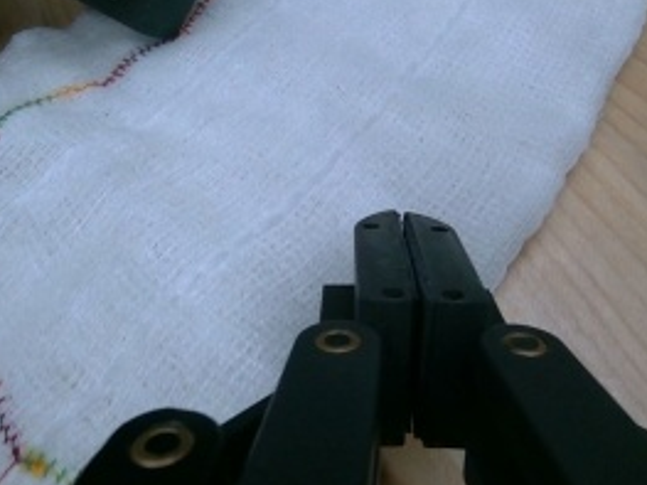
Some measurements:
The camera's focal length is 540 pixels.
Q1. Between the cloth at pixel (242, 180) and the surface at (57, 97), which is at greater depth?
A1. The surface at (57, 97)

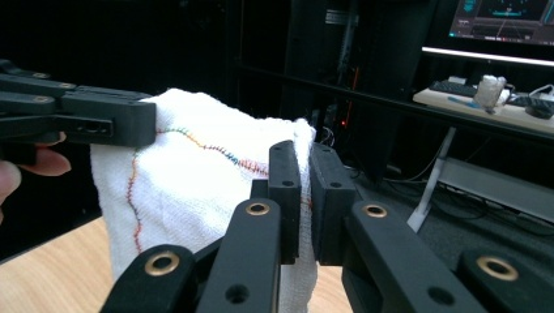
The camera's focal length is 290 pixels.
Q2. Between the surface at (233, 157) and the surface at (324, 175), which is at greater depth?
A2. The surface at (233, 157)

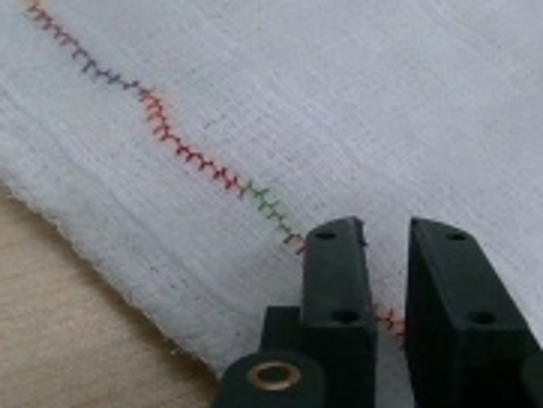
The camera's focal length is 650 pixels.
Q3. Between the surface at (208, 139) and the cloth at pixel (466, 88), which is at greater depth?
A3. The cloth at pixel (466, 88)

